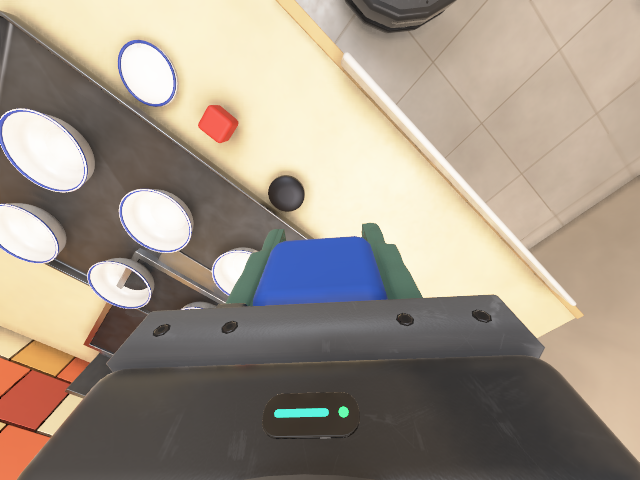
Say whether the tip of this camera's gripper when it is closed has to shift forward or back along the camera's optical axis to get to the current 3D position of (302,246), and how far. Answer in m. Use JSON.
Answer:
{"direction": "back", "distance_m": 0.052}

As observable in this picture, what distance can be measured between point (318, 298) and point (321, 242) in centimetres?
3.6

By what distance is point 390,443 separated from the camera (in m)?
0.043

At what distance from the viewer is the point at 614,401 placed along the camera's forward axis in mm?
978

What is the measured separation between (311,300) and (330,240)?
3.9 cm

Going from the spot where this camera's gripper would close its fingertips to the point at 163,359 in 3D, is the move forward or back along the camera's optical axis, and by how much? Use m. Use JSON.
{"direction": "back", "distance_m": 0.100}

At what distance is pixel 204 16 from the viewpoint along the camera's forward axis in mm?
408

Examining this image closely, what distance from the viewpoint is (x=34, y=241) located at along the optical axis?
600mm

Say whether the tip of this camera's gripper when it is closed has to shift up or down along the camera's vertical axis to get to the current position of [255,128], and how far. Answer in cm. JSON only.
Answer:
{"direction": "up", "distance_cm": 22.3}

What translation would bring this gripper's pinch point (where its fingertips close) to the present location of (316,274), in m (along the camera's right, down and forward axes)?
(-0.004, 0.014, -0.072)

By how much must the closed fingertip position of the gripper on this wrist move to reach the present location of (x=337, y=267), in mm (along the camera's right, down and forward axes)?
(4, 11, -69)

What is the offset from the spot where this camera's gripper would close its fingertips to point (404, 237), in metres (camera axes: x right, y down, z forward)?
(0.205, -0.006, 0.434)

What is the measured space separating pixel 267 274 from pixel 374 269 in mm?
42

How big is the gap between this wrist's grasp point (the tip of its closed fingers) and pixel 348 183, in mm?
398

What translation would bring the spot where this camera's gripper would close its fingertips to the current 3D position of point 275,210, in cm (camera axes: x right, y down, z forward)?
(-10.5, -6.7, 39.6)

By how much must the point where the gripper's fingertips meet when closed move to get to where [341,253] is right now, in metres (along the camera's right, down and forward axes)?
(0.007, 0.006, -0.060)

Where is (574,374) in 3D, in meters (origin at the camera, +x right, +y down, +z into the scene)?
(1.159, 0.612, 1.110)

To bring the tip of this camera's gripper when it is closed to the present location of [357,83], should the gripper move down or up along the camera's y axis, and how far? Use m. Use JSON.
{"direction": "up", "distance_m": 0.285}

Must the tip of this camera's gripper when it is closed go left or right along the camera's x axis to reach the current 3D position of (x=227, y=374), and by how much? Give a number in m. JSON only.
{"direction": "left", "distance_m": 0.024}

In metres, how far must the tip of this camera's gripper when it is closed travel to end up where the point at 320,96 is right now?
0.400
